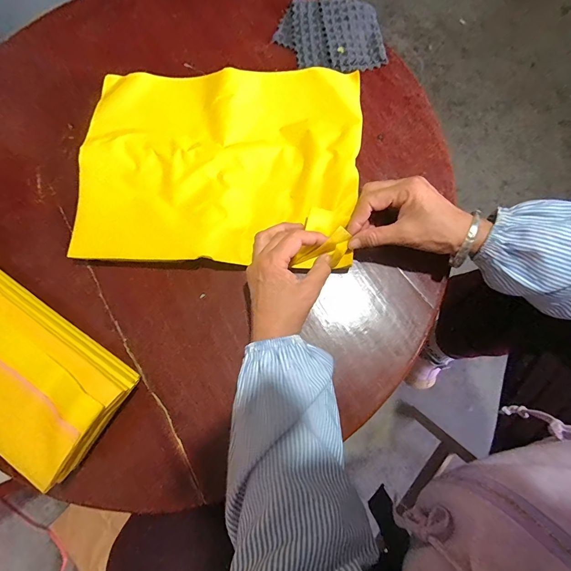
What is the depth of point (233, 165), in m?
0.407
